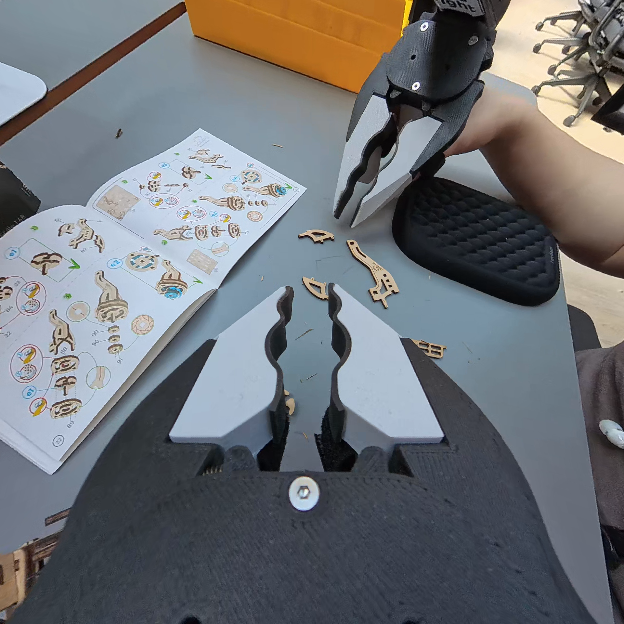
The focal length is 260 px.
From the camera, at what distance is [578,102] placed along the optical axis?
2.221 metres

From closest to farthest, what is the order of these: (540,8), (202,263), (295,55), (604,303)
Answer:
1. (202,263)
2. (295,55)
3. (604,303)
4. (540,8)

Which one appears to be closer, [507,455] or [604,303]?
[507,455]

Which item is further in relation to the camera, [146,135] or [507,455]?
[146,135]

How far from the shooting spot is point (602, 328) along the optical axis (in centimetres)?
124.5

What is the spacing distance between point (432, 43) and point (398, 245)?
0.508ft

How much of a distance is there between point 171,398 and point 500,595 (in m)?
0.078

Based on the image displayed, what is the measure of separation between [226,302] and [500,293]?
0.265 metres

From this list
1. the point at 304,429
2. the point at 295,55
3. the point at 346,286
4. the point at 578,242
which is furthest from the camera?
the point at 295,55

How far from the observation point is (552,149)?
10.83 inches

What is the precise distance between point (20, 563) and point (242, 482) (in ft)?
0.337

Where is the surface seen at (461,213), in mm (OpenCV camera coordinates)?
(164, -108, 286)

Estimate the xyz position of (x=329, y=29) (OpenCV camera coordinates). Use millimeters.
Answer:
(21, -346, 321)

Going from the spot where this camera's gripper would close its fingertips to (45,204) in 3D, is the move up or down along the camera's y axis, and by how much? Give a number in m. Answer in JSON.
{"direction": "up", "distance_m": 0.078}

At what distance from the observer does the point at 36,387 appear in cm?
16.7

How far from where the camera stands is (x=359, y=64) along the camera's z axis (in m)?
0.344

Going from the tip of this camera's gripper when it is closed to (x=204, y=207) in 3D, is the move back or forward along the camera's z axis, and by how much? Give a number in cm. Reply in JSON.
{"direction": "forward", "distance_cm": 9.2}

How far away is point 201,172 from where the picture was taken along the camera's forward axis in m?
0.267

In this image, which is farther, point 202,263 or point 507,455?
point 202,263

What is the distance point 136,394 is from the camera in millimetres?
180

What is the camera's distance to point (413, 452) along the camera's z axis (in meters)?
0.061

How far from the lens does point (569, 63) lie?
2445 mm

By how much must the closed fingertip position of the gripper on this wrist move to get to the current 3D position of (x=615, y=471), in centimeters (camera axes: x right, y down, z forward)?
(23.9, 14.0, 5.2)

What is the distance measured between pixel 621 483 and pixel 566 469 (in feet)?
0.114

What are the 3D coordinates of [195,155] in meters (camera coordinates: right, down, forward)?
(-0.123, -0.165, 0.277)

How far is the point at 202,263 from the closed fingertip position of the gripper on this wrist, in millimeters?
120
